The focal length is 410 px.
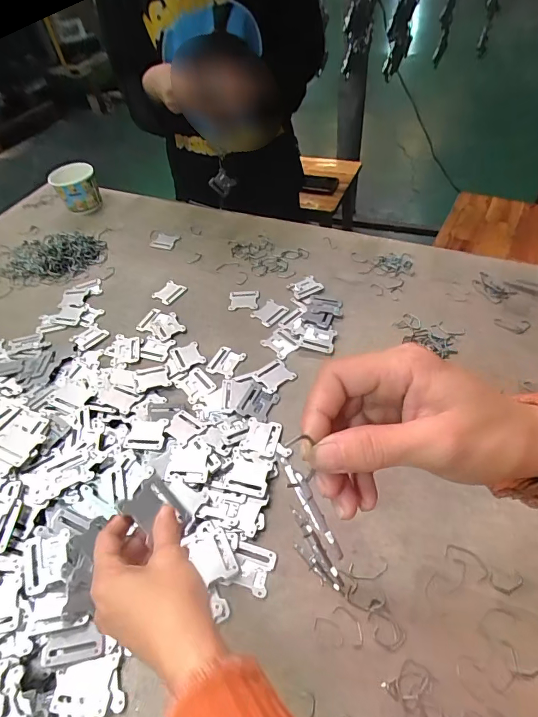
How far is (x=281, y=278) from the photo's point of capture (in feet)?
2.343

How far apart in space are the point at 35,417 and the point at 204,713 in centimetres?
41.6

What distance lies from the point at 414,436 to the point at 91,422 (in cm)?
45.3

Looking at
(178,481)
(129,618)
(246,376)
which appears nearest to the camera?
(129,618)

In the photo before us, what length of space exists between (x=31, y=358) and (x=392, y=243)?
64.2cm

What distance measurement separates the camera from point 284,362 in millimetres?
594

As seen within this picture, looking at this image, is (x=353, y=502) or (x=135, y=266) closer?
(x=353, y=502)

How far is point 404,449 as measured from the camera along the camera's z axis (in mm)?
175

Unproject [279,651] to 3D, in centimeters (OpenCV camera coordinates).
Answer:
(0.9, 26.8, 37.5)

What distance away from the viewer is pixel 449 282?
26.60 inches

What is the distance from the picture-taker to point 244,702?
210 millimetres

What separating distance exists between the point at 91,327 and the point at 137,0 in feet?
1.853

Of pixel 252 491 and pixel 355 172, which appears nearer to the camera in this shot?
pixel 252 491

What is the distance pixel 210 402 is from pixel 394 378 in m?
0.395

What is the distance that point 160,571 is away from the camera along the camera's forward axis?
26.4 centimetres

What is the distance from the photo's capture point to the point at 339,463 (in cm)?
17.9

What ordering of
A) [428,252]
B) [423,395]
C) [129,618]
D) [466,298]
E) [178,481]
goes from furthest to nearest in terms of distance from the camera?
[428,252], [466,298], [178,481], [129,618], [423,395]

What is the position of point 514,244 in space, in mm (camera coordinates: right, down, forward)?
(614, -286, 1025)

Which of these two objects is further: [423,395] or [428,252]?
[428,252]

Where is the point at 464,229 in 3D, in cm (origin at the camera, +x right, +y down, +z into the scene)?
(49.7, -32.7, 104.2)

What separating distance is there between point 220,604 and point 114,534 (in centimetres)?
16.1

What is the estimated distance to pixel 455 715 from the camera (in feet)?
1.108

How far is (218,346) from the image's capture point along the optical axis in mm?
627
